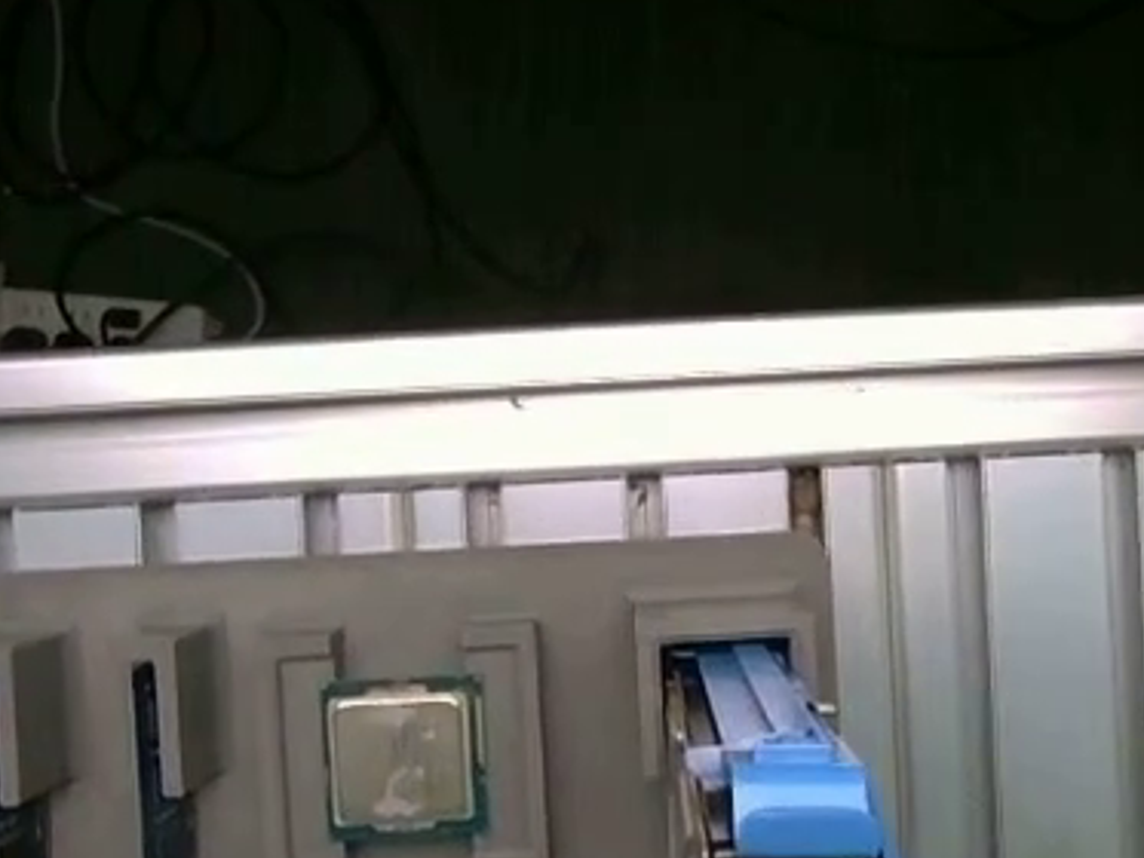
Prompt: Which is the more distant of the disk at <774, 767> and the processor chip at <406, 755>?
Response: The processor chip

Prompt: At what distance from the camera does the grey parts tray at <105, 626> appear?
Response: Roughly 28.7 centimeters

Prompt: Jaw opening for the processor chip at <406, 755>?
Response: Roughly 3.6 centimeters

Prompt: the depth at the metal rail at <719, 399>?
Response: Roughly 30.2 centimeters

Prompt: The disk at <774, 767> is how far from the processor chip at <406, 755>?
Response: Roughly 14.1 centimeters

